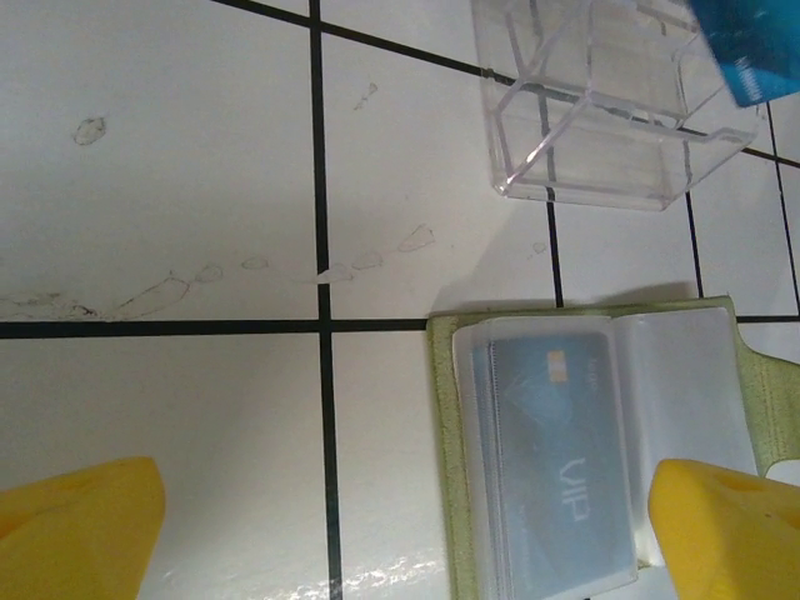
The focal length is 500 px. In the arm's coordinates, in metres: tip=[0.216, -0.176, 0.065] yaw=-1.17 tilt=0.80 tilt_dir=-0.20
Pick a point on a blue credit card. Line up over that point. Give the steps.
Blue credit card: at (563, 519)
Going straight down, the gripper lands at: (304, 450)
Gap right in the picture ≈ 0.090 m
Gap up in the picture ≈ -0.027 m
Picture right, in the arm's axes = (cos(yaw), sin(yaw)) = (cos(-1.17), sin(-1.17)) = (0.390, -0.921)
Picture up, in the arm's axes = (-sin(yaw), cos(yaw)) = (0.921, 0.390)
Move = gap right × picture right + gap up × picture up = 0.090 × (0.390, -0.921) + (-0.027) × (0.921, 0.390) = (0.010, -0.093) m
Target = tip + move = (0.216, -0.176) + (0.010, -0.093) = (0.226, -0.269) m
Length of the move = √(0.010² + (-0.093)²) = 0.094 m
Lined up to begin with (within 0.02 m)? 0.094 ≥ 0.02, so no
